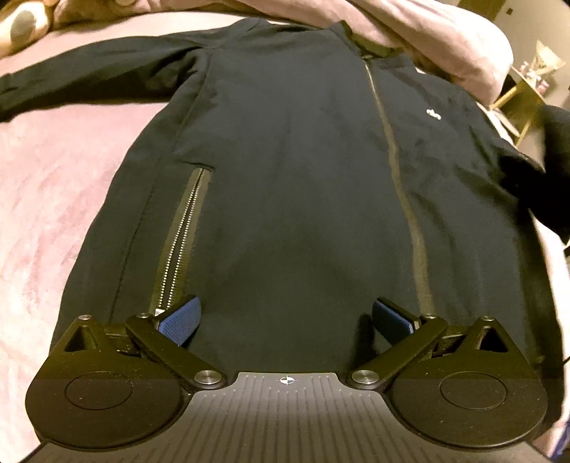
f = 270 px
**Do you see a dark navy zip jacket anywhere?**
yes

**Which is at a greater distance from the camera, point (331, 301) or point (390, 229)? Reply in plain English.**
That's point (390, 229).

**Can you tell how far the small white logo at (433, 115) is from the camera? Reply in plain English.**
Estimated at 333 millimeters.

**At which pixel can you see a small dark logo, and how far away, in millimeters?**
The camera can't see the small dark logo from here.

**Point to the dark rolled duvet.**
I can't spot any dark rolled duvet.

